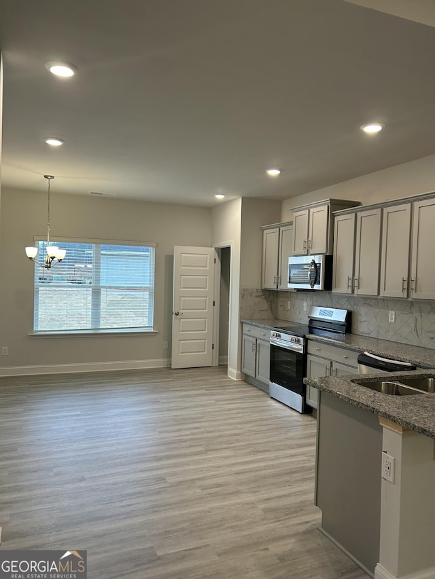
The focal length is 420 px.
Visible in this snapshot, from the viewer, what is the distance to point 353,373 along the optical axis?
3959 millimetres

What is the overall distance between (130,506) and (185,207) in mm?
5242

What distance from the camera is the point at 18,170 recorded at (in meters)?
5.01

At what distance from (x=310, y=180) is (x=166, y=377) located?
3.49 meters

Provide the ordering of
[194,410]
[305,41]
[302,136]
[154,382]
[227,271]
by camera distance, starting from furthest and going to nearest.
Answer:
[227,271], [154,382], [194,410], [302,136], [305,41]

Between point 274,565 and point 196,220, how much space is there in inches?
225

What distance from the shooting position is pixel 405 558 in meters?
1.89

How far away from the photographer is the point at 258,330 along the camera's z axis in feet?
18.9

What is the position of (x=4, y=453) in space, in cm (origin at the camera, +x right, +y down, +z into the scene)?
(-180, 138, 351)

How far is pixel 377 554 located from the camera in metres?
2.06

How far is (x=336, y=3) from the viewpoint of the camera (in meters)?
1.80

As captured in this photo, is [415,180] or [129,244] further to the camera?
[129,244]

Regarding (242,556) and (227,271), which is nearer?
(242,556)

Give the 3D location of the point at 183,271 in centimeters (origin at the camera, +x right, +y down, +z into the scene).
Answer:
(-56, -30, 686)

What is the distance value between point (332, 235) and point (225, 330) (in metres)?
3.41

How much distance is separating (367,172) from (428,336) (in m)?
1.91

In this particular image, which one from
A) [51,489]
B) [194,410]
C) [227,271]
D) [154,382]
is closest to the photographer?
[51,489]

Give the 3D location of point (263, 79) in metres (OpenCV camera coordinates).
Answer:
(0.28, -1.29, 2.55)

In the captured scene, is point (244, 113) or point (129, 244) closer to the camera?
point (244, 113)

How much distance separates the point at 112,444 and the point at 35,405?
5.14 ft

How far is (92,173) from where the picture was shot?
199 inches

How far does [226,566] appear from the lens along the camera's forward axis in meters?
2.19

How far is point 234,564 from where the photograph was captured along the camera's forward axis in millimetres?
2205
